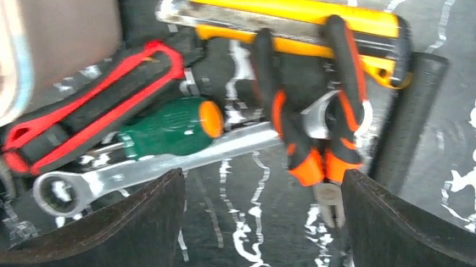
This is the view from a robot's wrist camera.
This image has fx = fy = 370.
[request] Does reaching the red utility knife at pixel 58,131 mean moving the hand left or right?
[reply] Left, judging by the image.
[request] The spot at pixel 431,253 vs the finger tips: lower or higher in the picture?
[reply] In the picture, the spot at pixel 431,253 appears lower than the finger tips.
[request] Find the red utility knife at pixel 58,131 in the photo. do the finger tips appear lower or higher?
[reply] The finger tips are lower in the photo.
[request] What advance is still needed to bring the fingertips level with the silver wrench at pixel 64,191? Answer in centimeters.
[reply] About 5.6cm along the axis.
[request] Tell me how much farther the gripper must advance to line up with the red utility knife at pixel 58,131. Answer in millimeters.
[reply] Approximately 66mm.
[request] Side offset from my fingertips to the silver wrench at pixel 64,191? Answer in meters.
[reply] Around 0.144m left.
